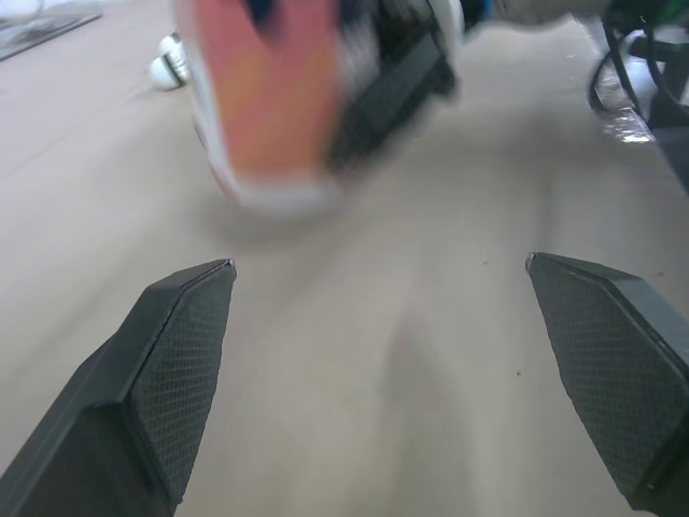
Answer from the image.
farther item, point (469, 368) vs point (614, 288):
point (469, 368)
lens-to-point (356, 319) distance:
7 in
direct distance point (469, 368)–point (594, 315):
3 in
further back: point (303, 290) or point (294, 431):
point (303, 290)
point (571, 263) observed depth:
3 in
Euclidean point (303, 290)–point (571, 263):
5 in
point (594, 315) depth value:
3 in
